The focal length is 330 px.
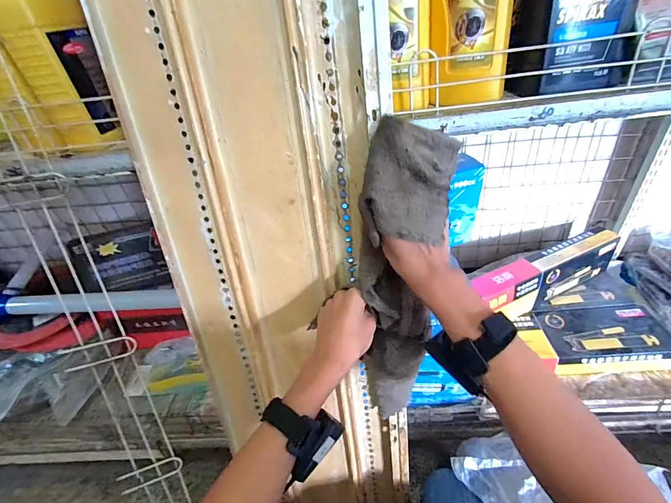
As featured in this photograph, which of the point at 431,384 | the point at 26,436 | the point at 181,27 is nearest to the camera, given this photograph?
the point at 181,27

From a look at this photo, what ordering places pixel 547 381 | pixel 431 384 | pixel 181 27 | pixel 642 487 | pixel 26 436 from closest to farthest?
pixel 642 487 < pixel 547 381 < pixel 181 27 < pixel 431 384 < pixel 26 436

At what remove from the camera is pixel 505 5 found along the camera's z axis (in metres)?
0.34

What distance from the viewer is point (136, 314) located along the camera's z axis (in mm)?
894

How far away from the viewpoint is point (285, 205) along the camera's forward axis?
0.44 meters

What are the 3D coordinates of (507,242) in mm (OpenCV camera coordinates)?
(522, -29, 989)

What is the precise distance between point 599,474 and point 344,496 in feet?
2.14

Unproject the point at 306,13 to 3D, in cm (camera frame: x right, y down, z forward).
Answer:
(-3.0, -25.3, 34.2)

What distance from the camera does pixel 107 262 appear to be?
85.2cm

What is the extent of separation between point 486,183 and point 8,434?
1.38 metres

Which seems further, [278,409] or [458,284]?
[278,409]

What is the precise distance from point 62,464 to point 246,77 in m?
1.25

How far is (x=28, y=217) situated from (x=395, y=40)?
1264 millimetres

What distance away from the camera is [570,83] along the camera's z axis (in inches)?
14.80

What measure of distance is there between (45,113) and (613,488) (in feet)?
2.30

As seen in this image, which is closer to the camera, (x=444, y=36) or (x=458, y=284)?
(x=458, y=284)

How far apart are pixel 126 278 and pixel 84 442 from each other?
0.38m

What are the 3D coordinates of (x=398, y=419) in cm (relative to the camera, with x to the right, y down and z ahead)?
(10.8, 27.8, 56.9)

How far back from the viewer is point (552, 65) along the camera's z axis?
0.36 metres

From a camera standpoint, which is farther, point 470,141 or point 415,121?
point 470,141

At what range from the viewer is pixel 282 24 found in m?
0.35

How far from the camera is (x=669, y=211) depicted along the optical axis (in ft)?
3.40

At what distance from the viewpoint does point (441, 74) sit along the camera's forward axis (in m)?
0.40
